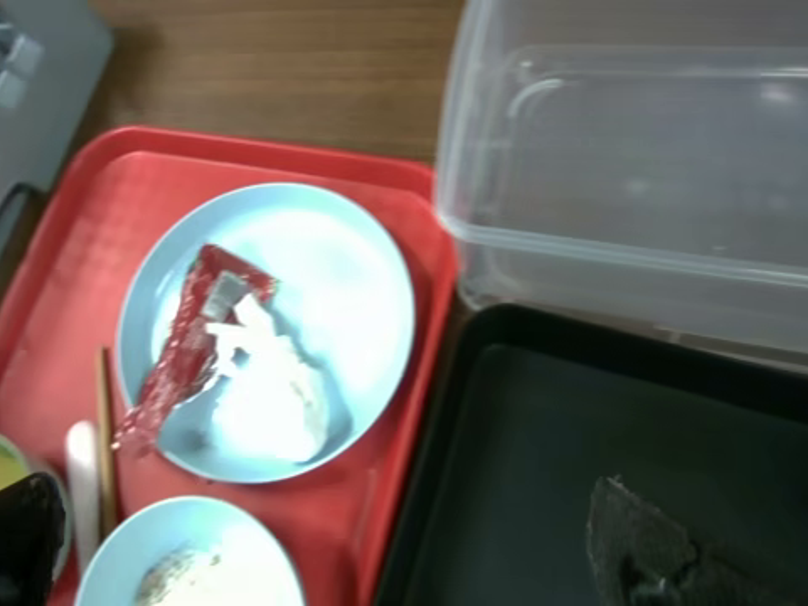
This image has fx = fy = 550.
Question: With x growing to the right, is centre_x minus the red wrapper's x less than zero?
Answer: no

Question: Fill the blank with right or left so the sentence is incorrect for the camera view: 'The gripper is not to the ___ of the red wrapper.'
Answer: right

